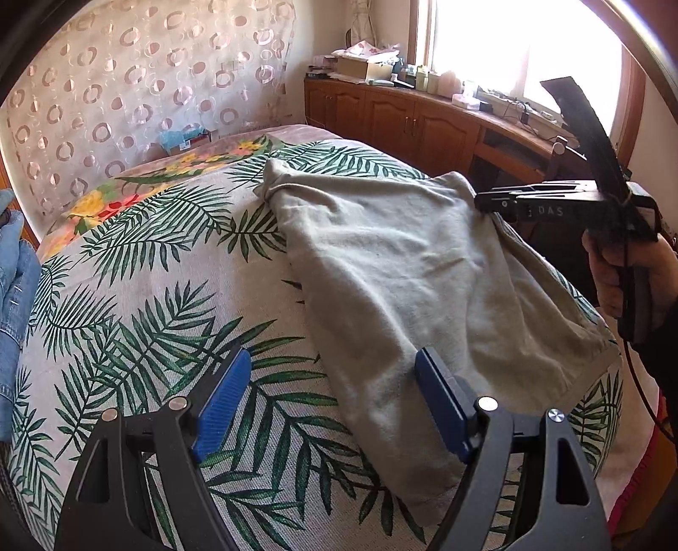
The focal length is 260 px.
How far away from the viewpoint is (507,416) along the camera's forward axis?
0.202 feet

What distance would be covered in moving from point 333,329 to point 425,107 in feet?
4.34

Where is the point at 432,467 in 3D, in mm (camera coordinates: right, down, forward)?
(41, 75, 84)

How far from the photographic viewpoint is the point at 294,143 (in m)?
1.00

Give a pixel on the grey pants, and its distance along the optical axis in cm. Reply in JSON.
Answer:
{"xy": [403, 271], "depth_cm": 15.6}

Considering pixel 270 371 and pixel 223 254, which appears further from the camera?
pixel 223 254

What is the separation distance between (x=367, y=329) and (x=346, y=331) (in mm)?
11

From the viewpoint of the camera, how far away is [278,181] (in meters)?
0.20

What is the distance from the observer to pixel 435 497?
78mm

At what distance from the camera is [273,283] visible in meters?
0.16

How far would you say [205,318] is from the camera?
0.14m

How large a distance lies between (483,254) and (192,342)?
20.4 cm

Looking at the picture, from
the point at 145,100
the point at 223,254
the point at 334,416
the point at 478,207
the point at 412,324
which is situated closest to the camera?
the point at 334,416

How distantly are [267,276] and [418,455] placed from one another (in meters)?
0.13

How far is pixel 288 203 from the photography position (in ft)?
0.59

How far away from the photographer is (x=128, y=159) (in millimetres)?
1192

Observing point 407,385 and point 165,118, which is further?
point 165,118

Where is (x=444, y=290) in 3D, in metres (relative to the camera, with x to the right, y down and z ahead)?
(0.066, 0.003, 0.146)
